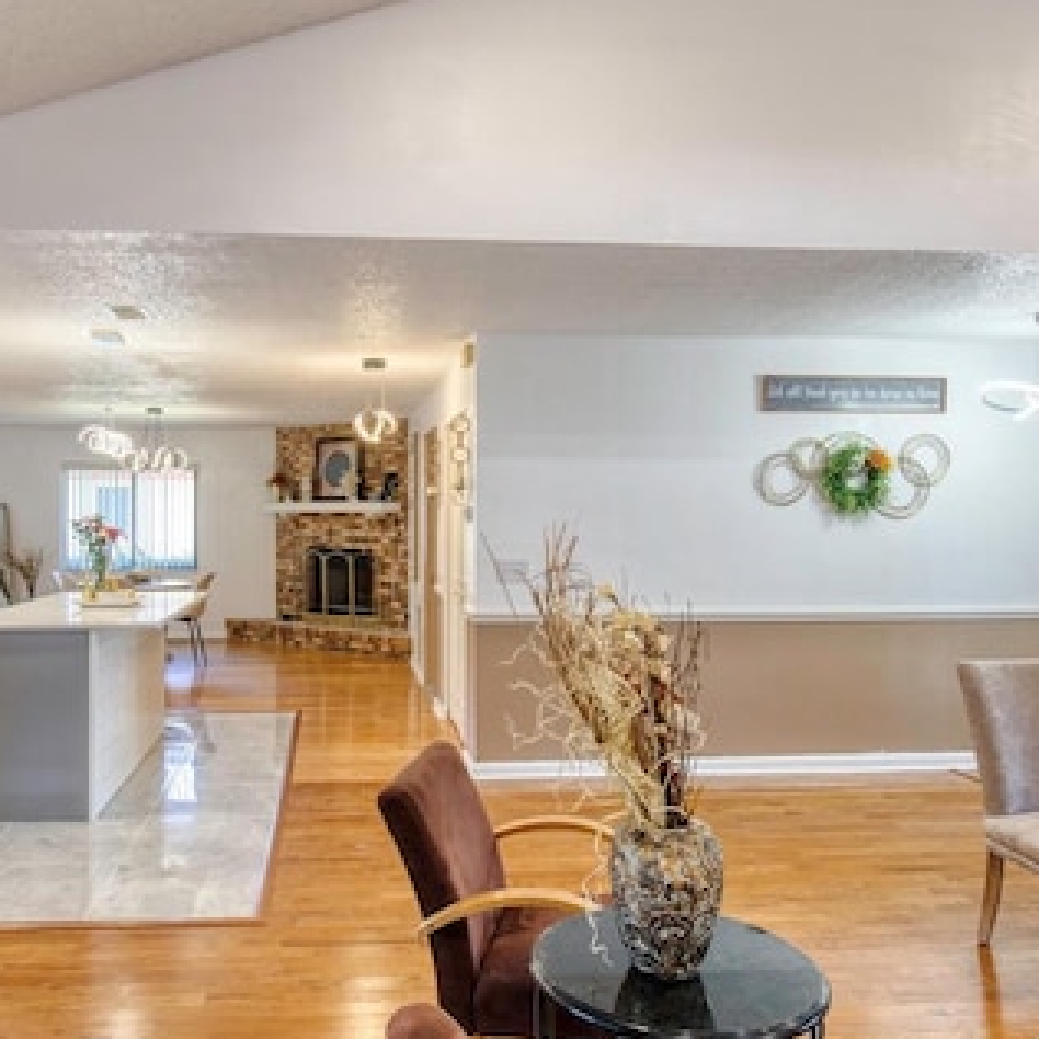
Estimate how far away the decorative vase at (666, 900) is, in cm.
185.1
